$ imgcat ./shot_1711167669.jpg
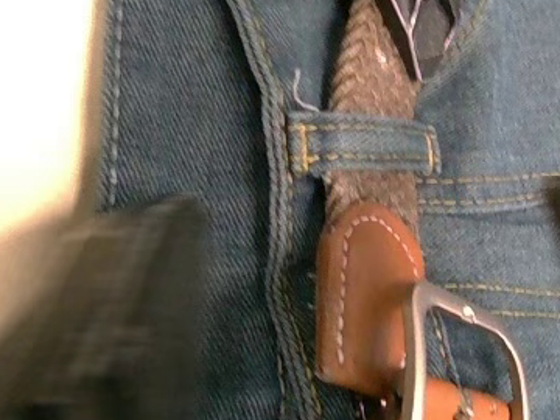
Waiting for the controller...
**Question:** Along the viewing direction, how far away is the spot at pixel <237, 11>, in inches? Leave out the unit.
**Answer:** 4.7

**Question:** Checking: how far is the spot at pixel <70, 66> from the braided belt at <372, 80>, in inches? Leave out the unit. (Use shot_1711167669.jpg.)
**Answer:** 2.5

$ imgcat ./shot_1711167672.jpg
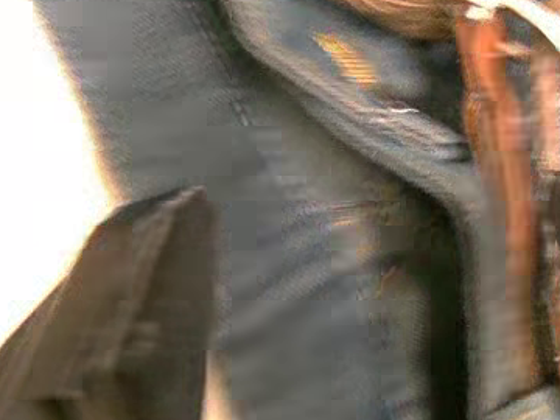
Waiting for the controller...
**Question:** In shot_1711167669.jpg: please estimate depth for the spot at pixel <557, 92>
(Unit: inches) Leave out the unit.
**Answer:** 7.1

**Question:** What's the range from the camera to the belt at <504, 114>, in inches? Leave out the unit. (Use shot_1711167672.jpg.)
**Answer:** 4.6

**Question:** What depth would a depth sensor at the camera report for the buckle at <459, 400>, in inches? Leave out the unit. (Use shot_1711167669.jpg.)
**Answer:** 4.4

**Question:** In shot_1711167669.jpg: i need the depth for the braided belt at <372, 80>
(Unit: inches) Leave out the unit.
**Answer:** 5.0

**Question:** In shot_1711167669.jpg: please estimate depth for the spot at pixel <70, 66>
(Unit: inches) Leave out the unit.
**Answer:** 5.1

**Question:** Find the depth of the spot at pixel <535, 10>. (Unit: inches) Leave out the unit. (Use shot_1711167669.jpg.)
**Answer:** 7.2

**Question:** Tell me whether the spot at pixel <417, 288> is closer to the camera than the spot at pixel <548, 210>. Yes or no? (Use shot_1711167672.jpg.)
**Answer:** No.

